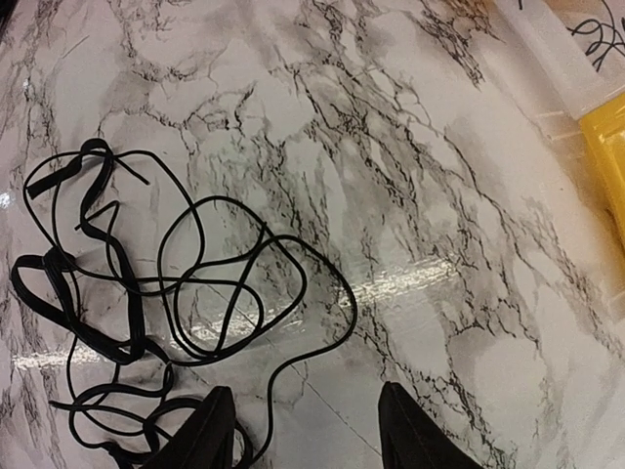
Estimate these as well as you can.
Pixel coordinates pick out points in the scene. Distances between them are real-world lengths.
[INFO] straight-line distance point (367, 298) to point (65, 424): 7.3 inches.
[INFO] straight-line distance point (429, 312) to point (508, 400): 2.6 inches.
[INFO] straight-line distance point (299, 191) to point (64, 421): 7.4 inches.
